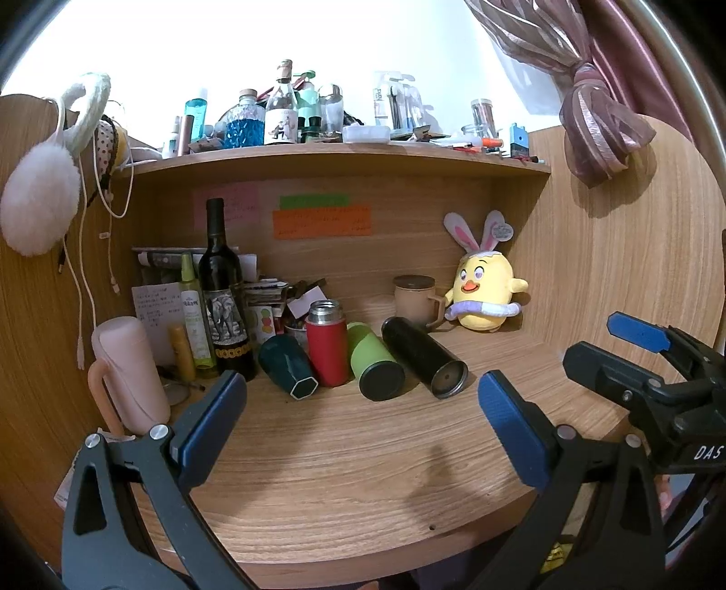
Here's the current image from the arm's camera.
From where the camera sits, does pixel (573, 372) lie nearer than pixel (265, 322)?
Yes
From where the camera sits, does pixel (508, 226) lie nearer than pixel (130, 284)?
No
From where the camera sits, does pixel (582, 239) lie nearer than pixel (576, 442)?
No
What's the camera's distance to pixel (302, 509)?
Approx. 0.202 m
